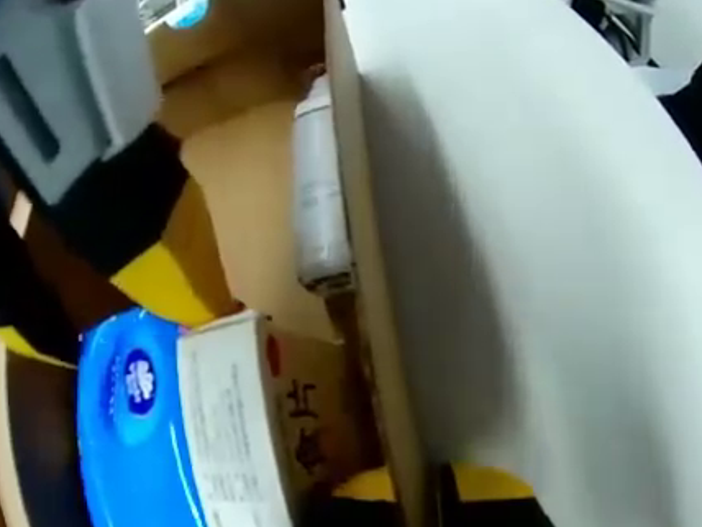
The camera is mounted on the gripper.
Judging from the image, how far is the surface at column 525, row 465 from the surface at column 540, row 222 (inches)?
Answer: Roughly 4.2 in in a straight line.
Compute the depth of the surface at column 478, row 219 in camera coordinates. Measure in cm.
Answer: The depth is 14.8 cm.
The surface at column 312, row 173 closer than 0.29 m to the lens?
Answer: Yep
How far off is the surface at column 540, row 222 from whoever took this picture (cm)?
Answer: Around 14.0 cm.
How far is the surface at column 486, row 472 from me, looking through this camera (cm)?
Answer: 8.8 cm.
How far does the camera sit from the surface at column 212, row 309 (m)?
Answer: 0.085 m or so.
